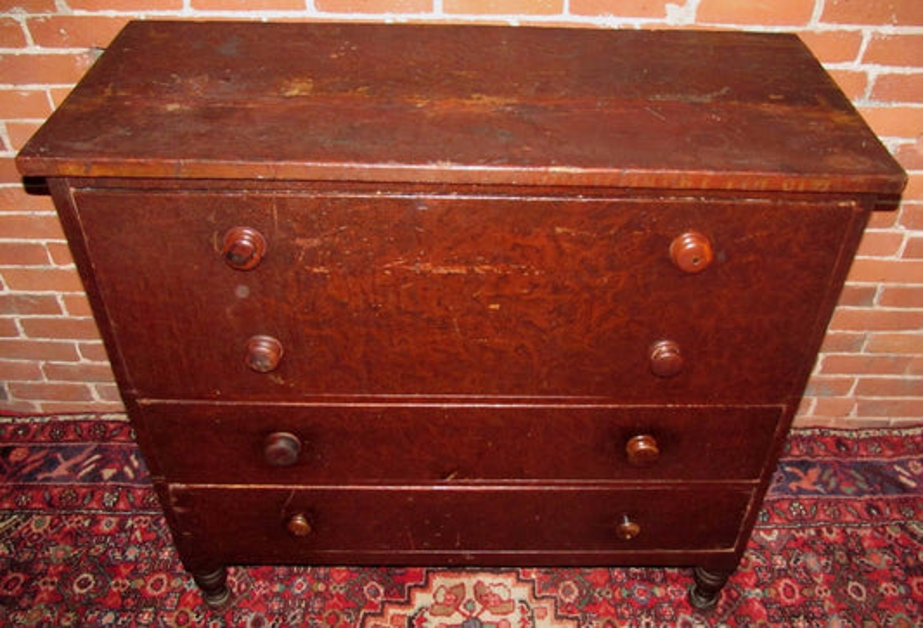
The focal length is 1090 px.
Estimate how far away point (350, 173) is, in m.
1.34
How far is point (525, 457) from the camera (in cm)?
168.1
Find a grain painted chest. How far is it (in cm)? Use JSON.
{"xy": [461, 284], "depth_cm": 145.5}
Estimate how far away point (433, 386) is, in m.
1.58
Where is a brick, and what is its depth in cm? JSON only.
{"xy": [75, 32], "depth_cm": 178.7}
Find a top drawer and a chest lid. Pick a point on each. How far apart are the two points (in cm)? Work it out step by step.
Top drawer: pixel (463, 294), depth ≈ 146.5 cm
Chest lid: pixel (461, 111), depth ≈ 146.6 cm
Difference in the image plane ≈ 24.7 cm
Depth difference = 146.6 − 146.5 = 0.1 cm
Total distance = √(difference in the image plane² + depth difference²) = √(24.7² + 0.1²) = 24.7 cm
